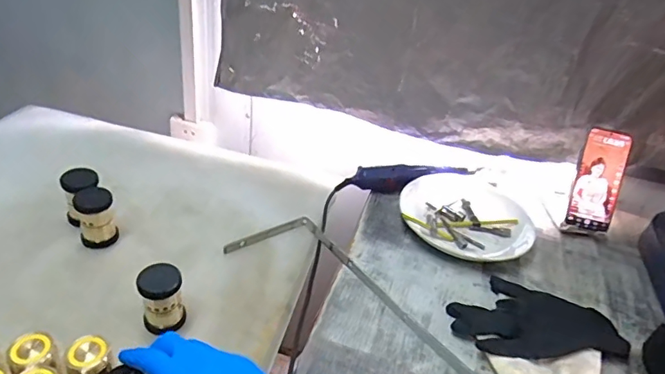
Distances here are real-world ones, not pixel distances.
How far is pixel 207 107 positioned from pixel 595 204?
72.4 cm

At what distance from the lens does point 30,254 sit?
60.1 centimetres

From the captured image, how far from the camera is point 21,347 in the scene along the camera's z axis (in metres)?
0.438

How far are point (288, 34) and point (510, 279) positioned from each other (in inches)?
20.62

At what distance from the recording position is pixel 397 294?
0.622 m

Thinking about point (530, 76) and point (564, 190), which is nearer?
point (530, 76)

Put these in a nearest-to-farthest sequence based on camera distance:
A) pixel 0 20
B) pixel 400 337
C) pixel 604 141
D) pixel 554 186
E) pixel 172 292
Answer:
pixel 172 292, pixel 400 337, pixel 604 141, pixel 554 186, pixel 0 20

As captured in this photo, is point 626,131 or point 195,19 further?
point 195,19

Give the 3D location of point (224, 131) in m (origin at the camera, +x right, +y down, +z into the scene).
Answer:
(-0.225, -0.116, 1.015)

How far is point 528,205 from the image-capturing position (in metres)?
0.864

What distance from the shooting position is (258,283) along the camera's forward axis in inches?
24.42

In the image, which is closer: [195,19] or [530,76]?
[530,76]

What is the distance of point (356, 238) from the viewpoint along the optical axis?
71.3 cm

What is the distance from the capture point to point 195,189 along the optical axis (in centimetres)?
74.4

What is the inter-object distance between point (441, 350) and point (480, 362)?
0.045 meters

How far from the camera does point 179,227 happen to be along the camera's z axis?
26.76 inches

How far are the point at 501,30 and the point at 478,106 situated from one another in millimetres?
133

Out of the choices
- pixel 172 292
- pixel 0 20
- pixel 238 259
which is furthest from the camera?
pixel 0 20

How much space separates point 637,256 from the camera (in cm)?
75.1

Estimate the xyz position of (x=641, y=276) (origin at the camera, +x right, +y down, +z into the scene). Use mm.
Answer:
(455, 132, 716)

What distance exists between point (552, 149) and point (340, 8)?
0.409 m

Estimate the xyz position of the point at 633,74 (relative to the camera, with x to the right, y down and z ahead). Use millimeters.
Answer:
(405, -152, 654)

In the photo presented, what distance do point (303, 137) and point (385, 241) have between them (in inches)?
13.09
